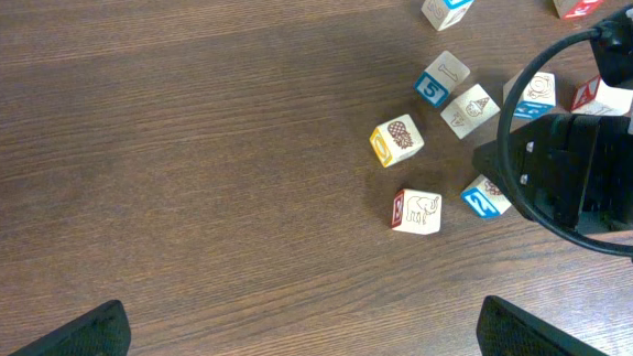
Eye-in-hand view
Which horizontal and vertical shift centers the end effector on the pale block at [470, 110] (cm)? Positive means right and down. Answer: 14.0, -0.2
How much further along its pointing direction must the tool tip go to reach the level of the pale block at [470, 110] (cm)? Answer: 23.2
